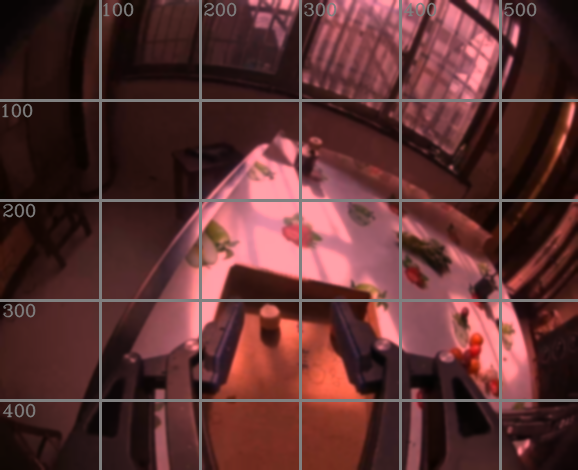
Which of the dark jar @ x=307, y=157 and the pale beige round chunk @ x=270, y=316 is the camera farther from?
the dark jar
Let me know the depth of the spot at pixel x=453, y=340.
approximately 31.8 centimeters
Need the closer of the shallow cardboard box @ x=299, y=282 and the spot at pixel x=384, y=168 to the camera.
the shallow cardboard box @ x=299, y=282
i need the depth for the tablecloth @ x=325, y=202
approximately 49.9 centimeters
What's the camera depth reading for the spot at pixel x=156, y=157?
approximately 132.4 centimeters
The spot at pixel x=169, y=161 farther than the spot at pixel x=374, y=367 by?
approximately 126.8 centimeters
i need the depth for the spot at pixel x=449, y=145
approximately 107.3 centimeters
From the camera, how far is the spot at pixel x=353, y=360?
approximately 7.6 centimeters
